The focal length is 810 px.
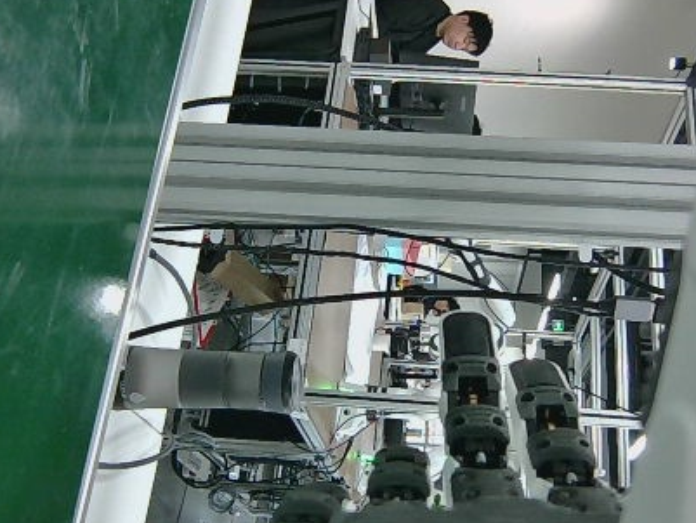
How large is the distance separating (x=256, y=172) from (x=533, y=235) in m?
0.180

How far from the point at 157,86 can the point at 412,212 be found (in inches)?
7.87

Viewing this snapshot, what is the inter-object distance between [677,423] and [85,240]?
240 millimetres

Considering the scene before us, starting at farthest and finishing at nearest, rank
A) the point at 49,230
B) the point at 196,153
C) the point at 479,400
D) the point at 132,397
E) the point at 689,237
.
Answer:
1. the point at 132,397
2. the point at 196,153
3. the point at 49,230
4. the point at 479,400
5. the point at 689,237

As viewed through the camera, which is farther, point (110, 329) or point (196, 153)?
point (196, 153)

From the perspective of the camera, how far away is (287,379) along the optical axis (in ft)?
3.078

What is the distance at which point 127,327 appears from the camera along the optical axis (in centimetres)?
33.5

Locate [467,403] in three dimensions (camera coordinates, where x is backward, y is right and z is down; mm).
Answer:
(-230, 35, 41)

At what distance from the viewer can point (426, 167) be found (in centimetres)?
50.9

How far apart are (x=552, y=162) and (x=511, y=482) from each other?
0.319 meters

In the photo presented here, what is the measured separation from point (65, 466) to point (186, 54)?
20.0cm

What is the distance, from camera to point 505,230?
0.504 meters

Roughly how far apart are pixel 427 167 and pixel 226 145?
0.429ft

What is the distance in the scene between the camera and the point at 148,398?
96.6 centimetres

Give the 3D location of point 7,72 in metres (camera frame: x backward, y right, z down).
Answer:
(-0.236, -0.096, -0.054)

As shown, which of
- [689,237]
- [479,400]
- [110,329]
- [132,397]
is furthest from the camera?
[132,397]

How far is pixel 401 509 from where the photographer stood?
12.7cm

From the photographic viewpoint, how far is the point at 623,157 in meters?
0.500

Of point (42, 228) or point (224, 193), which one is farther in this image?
point (224, 193)

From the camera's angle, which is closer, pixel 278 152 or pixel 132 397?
pixel 278 152

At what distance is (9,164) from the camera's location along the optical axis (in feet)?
0.786

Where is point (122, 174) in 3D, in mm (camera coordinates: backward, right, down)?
(-320, -87, -34)

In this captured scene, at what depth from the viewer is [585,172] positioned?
0.497m
